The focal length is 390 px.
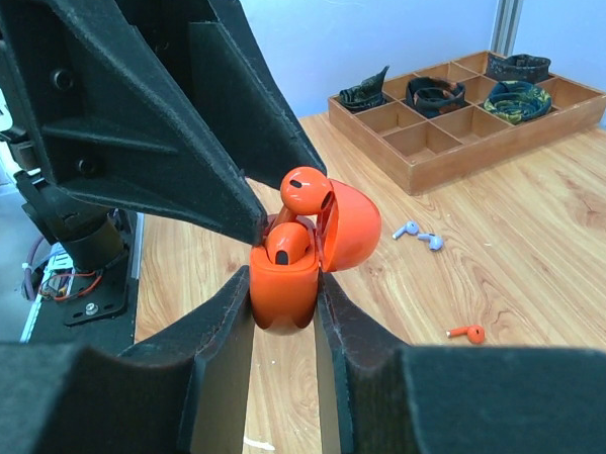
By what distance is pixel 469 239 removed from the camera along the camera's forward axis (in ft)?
1.52

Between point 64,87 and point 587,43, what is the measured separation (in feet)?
2.51

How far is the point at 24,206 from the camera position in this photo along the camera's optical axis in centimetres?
40.1

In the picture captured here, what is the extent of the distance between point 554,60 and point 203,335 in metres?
0.83

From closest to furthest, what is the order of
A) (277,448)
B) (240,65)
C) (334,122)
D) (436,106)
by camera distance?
(240,65) → (277,448) → (436,106) → (334,122)

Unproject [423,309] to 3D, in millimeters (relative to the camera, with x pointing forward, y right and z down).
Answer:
(400, 122, 84)

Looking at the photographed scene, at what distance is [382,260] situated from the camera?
1.498 feet

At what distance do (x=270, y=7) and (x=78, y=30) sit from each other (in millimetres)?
628

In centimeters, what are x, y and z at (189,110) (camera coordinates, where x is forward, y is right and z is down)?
(11.3, -3.3, -3.4)

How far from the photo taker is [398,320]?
1.297 ft

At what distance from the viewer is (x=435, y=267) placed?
43.8 centimetres

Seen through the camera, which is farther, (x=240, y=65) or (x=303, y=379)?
(x=303, y=379)

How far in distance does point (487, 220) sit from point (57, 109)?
47.1cm

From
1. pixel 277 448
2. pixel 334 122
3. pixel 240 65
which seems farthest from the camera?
pixel 334 122

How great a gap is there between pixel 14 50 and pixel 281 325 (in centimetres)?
11.0

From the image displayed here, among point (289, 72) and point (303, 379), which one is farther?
point (289, 72)

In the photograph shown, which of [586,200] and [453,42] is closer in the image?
[586,200]

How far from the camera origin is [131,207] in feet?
0.44

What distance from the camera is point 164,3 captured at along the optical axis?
0.467 ft

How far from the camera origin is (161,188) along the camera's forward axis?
130mm

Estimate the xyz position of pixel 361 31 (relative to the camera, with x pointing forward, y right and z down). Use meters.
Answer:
(0.708, 0.107, -0.354)

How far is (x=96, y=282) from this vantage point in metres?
0.47

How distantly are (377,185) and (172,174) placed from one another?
46.8 centimetres
